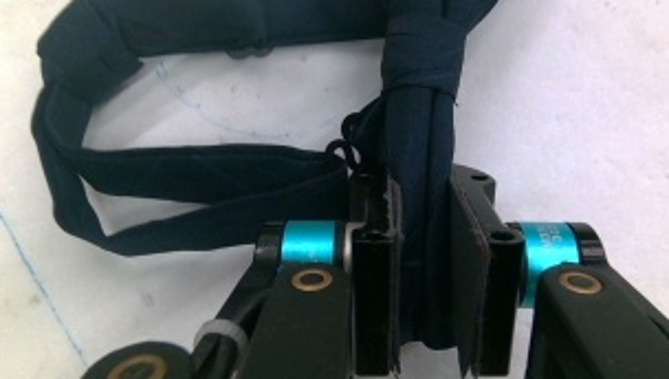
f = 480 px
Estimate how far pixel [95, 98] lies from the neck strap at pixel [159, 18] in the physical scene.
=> 39mm
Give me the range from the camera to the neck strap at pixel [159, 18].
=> 99mm
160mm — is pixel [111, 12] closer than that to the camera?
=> yes
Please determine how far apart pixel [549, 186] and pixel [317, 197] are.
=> 59mm
